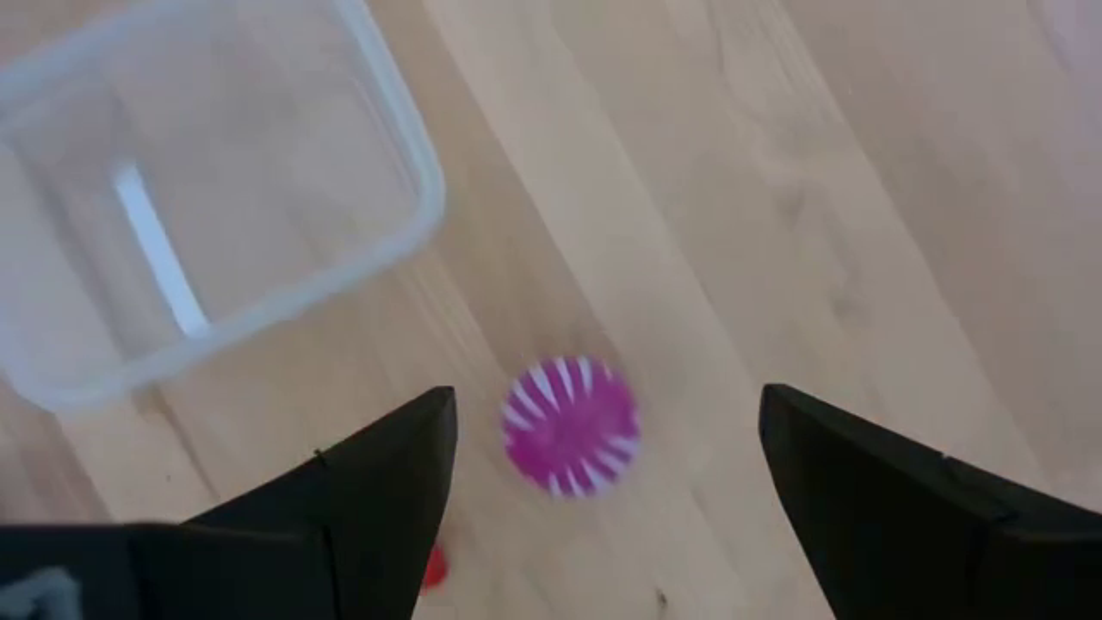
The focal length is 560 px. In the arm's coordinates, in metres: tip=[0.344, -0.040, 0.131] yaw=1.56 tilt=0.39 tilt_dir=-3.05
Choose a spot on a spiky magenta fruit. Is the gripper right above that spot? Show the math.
Spiky magenta fruit: pixel (572, 426)
Where the gripper would land: (591, 369)
Offset right in the image ≈ -0.007 m
Offset up in the image ≈ -0.021 m
Image right, in the arm's axes = (cos(yaw), sin(yaw)) = (cos(1.56), sin(1.56)) = (0.011, 1.000)
Image up, in the arm's axes = (-sin(yaw), cos(yaw)) = (-1.000, 0.011)
Move = offset right × image right + offset up × image up = -0.007 × (0.011, 1.000) + (-0.021) × (-1.000, 0.011) = (0.021, -0.007) m
Goal = tip + move = (0.344, -0.040) + (0.021, -0.007) = (0.365, -0.047) m
Distance to move = √(0.021² + (-0.007)²) = 0.022 m
Lined up (within 0.02 m)? 0.022 ≥ 0.02, so no
